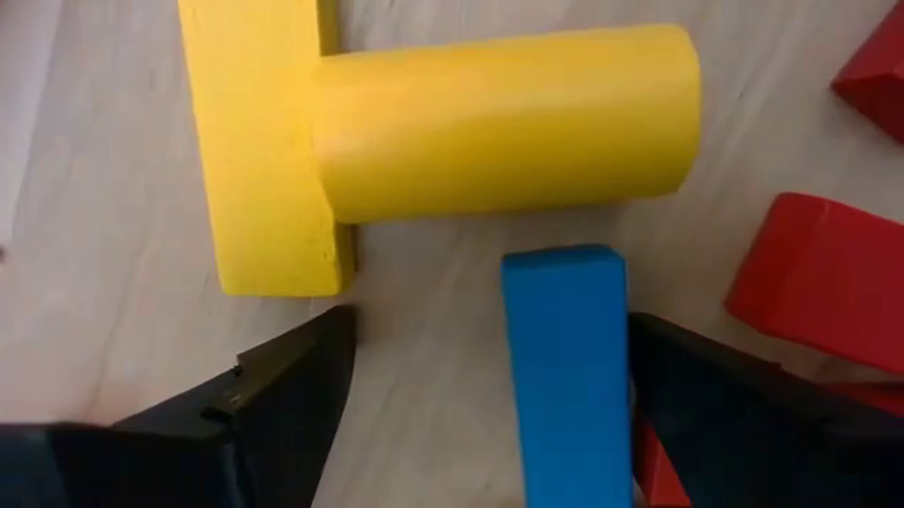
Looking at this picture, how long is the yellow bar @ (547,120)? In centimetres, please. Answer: I'd put the yellow bar @ (547,120) at 5.6 cm.
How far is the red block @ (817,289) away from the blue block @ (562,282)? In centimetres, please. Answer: approx 4.8 cm
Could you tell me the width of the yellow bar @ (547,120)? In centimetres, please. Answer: The yellow bar @ (547,120): about 2.5 cm.
